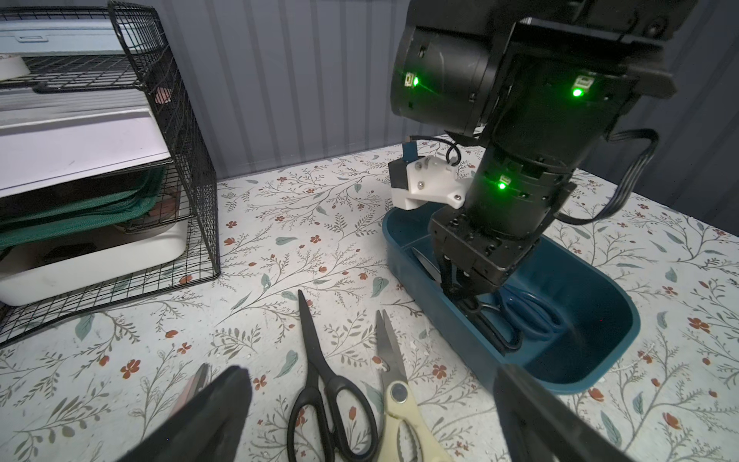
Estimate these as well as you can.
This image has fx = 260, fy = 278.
<question>Pick the nearer of the spot at x=454, y=391 and the spot at x=321, y=330.</question>
<answer>spot at x=454, y=391</answer>
<question>Pick the nearer of the spot at x=545, y=260 and the spot at x=244, y=177.</question>
<answer>spot at x=545, y=260</answer>
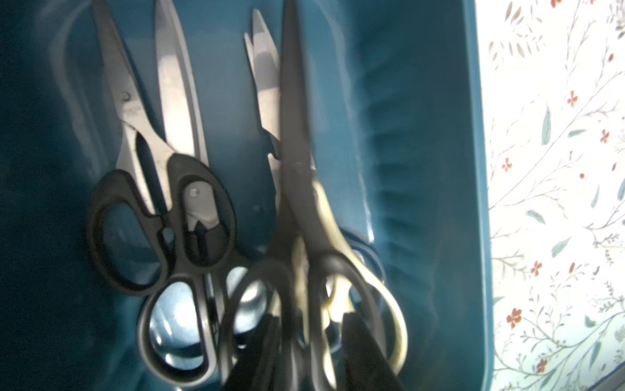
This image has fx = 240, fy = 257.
<question>Pick the nearer of the spot at x=349, y=179 and the spot at x=53, y=171.</question>
<answer>spot at x=53, y=171</answer>
<question>Pick the nearer of the spot at x=582, y=322 and the spot at x=102, y=334.</question>
<answer>spot at x=102, y=334</answer>
